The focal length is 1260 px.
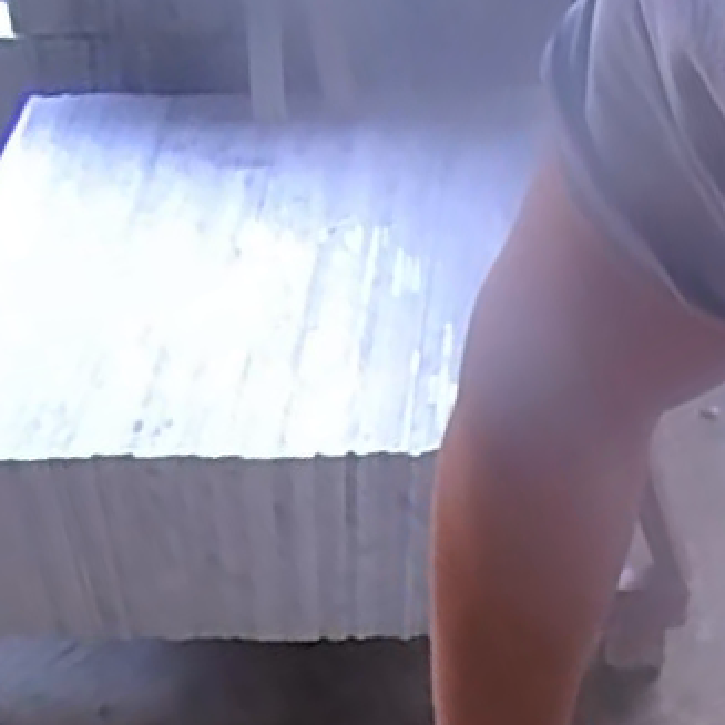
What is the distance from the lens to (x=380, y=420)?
120.6 cm

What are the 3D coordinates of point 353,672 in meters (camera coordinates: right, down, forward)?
(-0.011, 0.383, 1.534)

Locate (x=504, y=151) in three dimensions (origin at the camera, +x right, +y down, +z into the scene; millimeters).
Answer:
(185, -270, 1637)

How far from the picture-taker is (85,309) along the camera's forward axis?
1424 mm

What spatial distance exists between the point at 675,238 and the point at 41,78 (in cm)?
172.0

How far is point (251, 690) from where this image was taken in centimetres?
157.8

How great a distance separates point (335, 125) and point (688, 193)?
1.37 metres

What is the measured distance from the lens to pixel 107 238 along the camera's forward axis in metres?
1.54

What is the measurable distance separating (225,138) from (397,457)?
0.61 m

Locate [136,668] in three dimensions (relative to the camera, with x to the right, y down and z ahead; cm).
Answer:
(-29.1, 39.9, 164.8)

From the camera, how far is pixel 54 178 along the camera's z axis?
1629 mm

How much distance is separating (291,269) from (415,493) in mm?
325

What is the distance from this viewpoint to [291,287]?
1382 millimetres

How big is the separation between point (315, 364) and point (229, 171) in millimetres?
411

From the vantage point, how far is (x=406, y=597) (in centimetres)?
133.9

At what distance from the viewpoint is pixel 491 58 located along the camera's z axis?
1.68 m

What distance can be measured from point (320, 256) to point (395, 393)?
0.26 metres

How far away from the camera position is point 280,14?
1632 mm
